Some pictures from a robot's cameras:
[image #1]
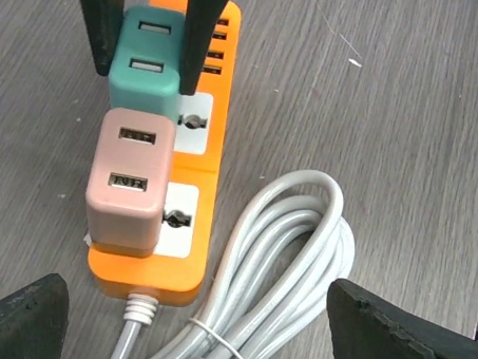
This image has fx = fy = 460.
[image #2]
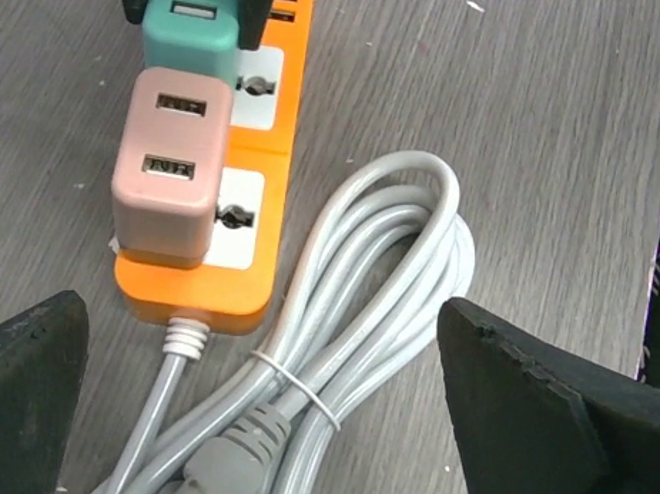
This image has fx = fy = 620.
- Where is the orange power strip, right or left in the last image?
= left
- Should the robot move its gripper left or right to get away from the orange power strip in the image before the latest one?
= right
